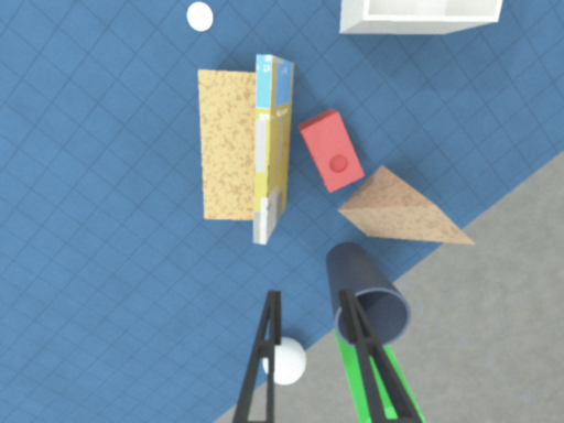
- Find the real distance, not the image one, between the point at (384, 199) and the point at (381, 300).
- About 108 mm.
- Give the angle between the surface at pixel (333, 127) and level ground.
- About 0°.
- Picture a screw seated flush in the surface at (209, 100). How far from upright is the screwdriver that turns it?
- About 0°.
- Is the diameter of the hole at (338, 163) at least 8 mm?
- Yes.
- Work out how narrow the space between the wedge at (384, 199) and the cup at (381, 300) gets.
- About 14 mm.
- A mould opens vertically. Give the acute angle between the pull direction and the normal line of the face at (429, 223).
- About 60°.
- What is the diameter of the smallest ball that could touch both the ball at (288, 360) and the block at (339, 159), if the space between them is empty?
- About 195 mm.
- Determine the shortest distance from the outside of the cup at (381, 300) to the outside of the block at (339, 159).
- About 73 mm.
